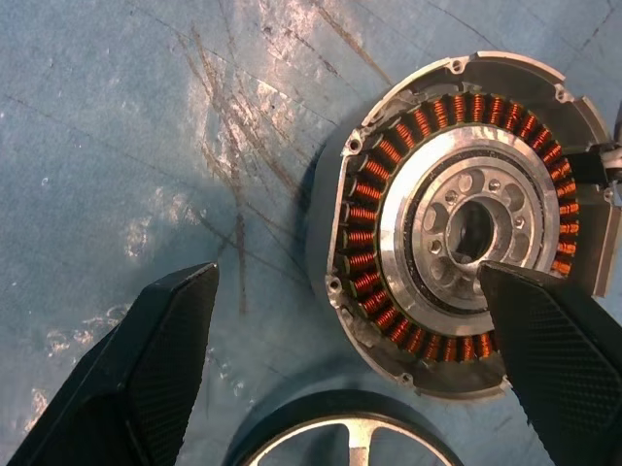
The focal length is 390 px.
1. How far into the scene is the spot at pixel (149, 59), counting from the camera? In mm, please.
114
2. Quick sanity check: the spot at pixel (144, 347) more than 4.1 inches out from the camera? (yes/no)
No
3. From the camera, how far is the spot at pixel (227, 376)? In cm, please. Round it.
13
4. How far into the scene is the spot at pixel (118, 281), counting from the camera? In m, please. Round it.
0.12
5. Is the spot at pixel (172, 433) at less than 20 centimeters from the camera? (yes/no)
Yes
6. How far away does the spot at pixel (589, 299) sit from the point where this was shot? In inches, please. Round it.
3
